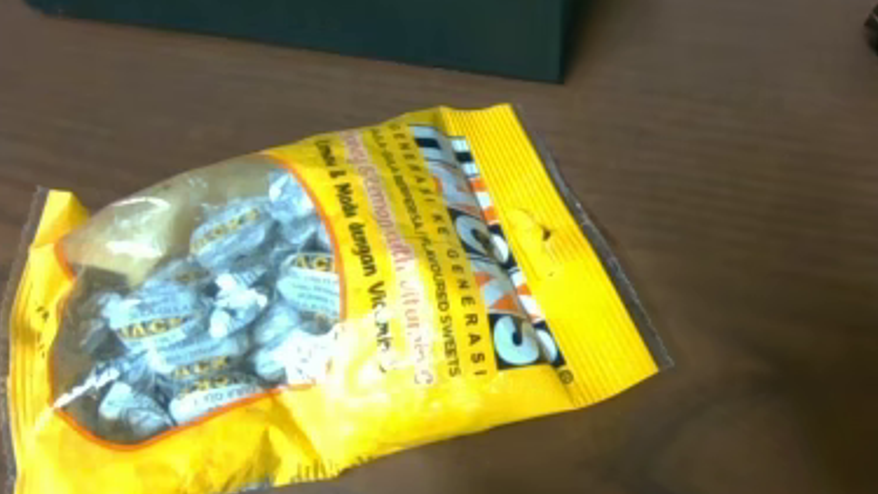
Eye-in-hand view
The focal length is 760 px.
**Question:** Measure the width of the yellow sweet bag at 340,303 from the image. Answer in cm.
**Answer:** Probably around 8.8 centimeters.

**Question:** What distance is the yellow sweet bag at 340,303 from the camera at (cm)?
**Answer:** 18.8 centimeters.

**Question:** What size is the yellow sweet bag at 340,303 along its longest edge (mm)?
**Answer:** About 165 millimeters.

